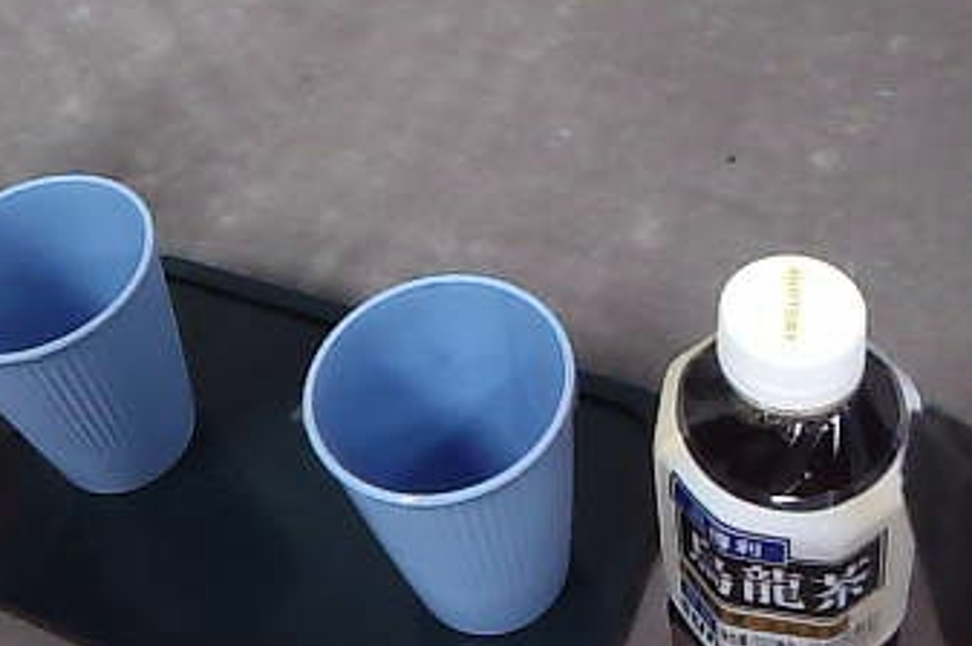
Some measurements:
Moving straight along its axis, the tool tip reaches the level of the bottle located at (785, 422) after 13.7 centimetres.
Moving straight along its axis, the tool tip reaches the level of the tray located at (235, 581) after 27.7 centimetres.
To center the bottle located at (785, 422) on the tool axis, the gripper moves 7.0 centimetres to the right and 8.6 centimetres down.
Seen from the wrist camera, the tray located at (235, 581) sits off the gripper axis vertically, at 24.6 centimetres down.
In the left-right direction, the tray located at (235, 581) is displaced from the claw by 8.1 centimetres to the left.
